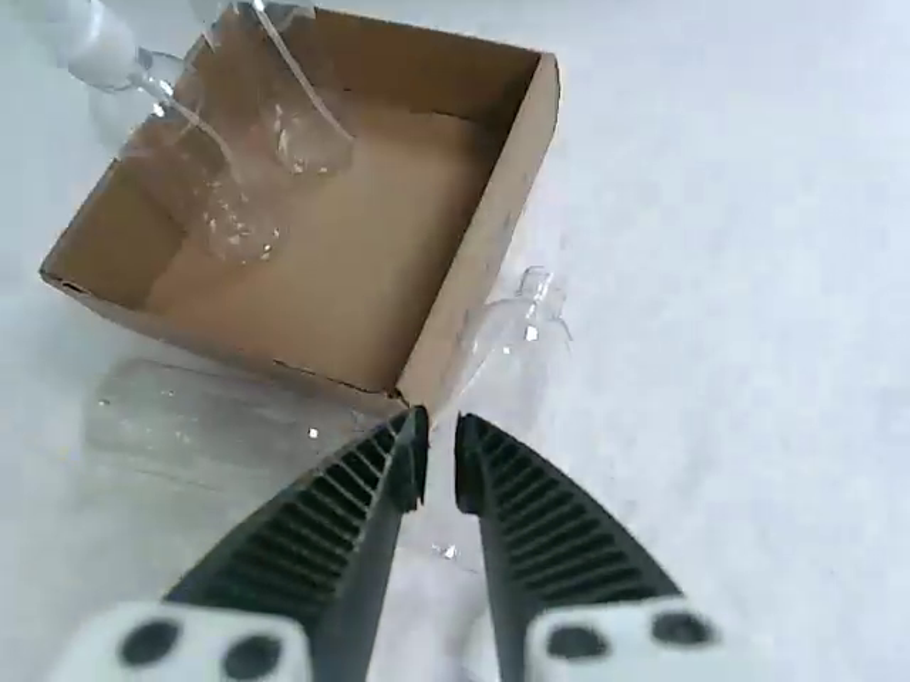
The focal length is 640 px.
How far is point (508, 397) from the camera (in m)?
0.257
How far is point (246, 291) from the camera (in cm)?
28.3
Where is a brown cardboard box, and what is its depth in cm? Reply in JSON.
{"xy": [356, 311], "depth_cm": 27.5}
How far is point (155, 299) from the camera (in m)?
0.285
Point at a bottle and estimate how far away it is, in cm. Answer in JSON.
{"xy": [147, 95], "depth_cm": 20.7}
